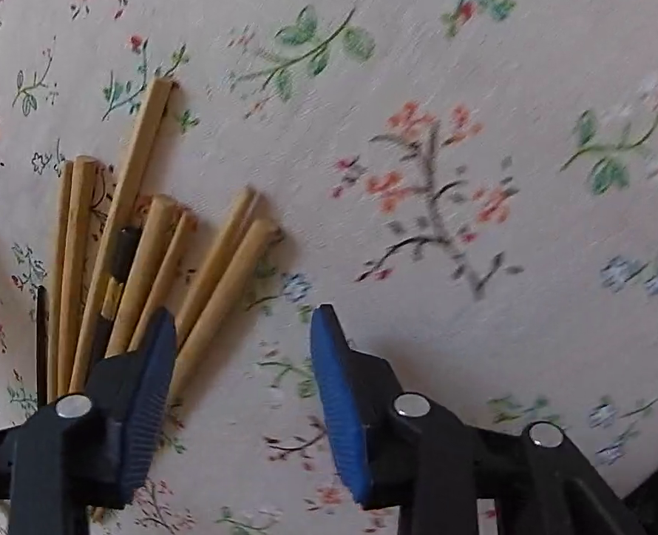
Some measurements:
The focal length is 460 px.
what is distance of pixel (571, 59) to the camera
~10.1 centimetres
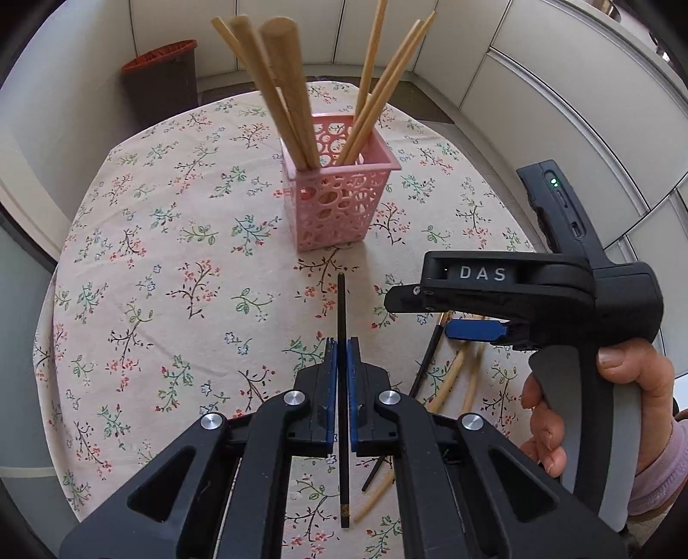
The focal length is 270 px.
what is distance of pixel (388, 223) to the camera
~27.3 centimetres
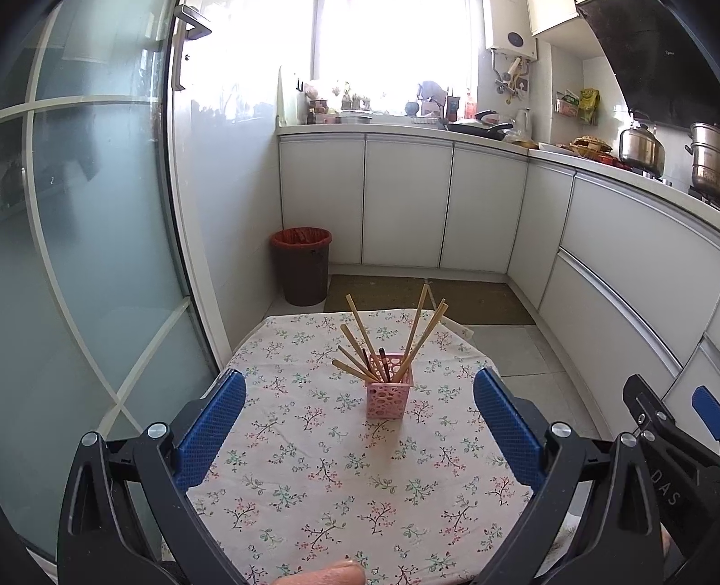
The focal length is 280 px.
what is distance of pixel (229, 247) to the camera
~82.9 centimetres
